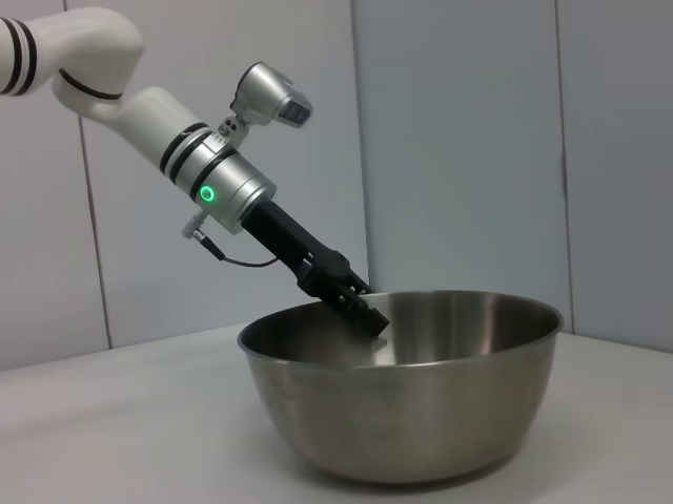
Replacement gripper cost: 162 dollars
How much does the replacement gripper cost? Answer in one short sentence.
The replacement gripper costs 162 dollars.
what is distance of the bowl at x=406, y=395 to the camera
13.8 in.
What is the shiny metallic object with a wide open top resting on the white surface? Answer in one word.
Bowl
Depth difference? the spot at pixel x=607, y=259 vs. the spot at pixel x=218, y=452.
7.4 in.
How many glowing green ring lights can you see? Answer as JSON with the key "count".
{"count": 1}
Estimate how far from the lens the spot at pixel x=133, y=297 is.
32.6 in.
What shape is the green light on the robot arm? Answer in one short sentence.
The green light is ring-shaped.
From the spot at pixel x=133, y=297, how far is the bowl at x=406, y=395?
22.4 in.
